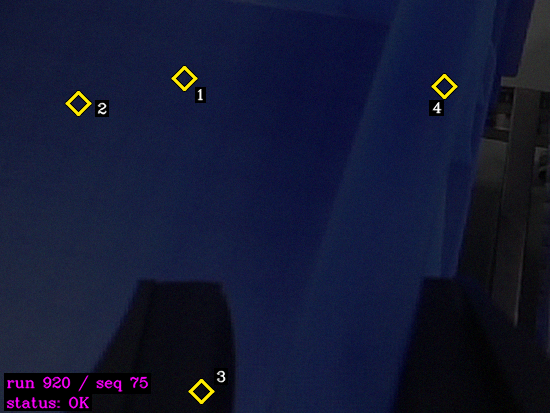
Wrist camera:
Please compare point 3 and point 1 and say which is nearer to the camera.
Point 3

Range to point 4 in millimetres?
About 133 mm

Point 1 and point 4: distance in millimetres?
About 212 mm

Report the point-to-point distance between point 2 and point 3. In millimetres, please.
About 261 mm

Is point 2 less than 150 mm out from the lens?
No

